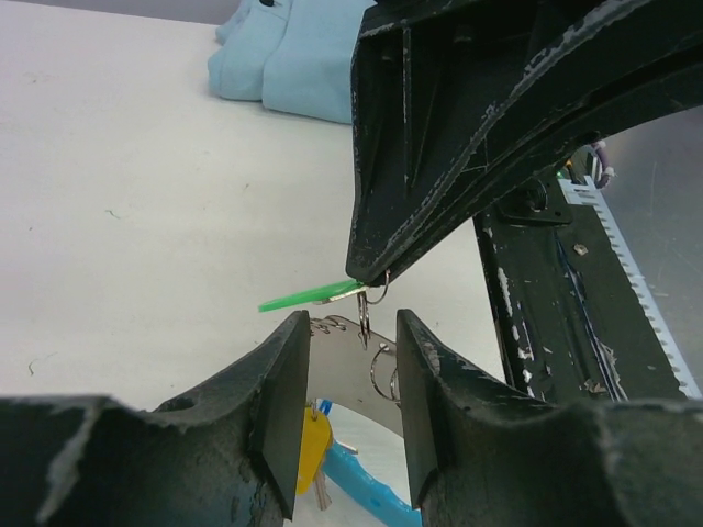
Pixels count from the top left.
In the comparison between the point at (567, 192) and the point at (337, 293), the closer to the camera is the point at (337, 293).
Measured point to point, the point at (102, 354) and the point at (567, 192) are 42 cm apart.
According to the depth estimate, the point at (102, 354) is 27 cm from the camera.
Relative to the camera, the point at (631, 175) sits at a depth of 46 cm.
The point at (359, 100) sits 14 cm from the camera.
